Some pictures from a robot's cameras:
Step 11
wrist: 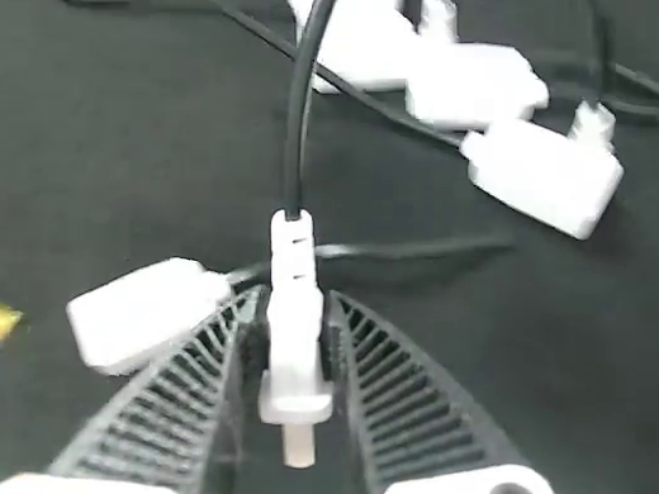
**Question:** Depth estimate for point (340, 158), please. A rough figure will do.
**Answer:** 27 cm

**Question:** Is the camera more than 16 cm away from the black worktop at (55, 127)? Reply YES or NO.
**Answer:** YES

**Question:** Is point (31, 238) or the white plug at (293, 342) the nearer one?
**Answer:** the white plug at (293, 342)

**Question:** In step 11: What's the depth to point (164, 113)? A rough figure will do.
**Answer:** 29 cm

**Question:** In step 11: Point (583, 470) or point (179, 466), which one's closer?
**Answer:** point (179, 466)

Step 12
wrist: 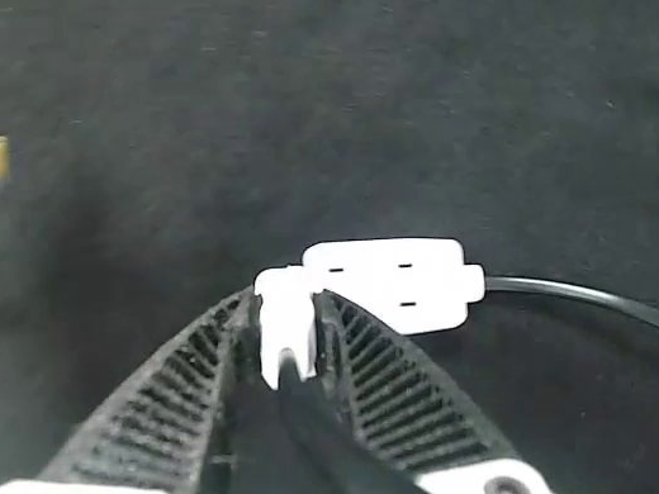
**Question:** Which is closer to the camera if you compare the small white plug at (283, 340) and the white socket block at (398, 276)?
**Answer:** the small white plug

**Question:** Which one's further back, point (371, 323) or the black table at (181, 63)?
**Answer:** the black table at (181, 63)

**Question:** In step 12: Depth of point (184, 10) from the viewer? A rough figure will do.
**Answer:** 22 cm

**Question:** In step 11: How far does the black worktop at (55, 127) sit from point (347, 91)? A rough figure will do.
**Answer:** 15 cm

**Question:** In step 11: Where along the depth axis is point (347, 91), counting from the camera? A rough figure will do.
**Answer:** 27 cm

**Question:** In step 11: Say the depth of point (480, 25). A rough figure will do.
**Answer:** 29 cm

